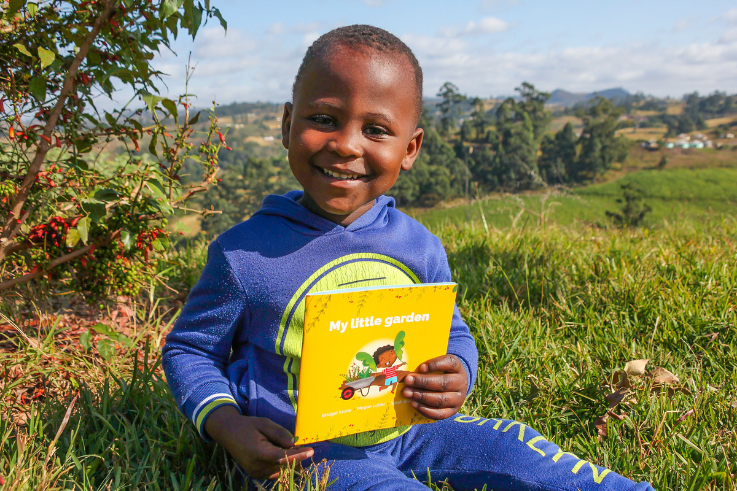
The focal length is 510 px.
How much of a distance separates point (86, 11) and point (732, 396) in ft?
9.81

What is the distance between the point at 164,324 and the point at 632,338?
2352 millimetres

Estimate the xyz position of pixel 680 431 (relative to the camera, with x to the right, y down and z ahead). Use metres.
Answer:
(1.13, 0.68, 1.84)

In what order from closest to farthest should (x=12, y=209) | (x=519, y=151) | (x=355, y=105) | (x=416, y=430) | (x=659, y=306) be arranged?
(x=355, y=105)
(x=416, y=430)
(x=12, y=209)
(x=659, y=306)
(x=519, y=151)

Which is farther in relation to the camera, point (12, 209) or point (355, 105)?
point (12, 209)

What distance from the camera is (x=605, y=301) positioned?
2697 millimetres

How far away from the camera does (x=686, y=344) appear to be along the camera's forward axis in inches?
93.3

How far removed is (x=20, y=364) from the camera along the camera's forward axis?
2072mm

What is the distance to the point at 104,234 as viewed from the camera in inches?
90.2

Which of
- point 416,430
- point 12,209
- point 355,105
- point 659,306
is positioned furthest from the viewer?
point 659,306

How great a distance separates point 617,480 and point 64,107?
2485mm

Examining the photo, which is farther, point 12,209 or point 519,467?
point 12,209

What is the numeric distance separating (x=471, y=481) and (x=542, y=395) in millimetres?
621

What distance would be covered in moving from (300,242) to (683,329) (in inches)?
79.4

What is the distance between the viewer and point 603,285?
279 centimetres

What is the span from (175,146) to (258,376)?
1278mm

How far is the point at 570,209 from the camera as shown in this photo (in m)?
55.8

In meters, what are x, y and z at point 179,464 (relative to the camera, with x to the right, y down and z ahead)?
(-0.60, 0.69, 1.61)

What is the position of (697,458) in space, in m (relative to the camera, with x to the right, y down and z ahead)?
(1.12, 0.72, 1.73)

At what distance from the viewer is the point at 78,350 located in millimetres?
2256

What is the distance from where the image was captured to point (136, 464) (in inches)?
61.6

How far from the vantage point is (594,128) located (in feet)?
248

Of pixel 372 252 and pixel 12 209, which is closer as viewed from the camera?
pixel 372 252
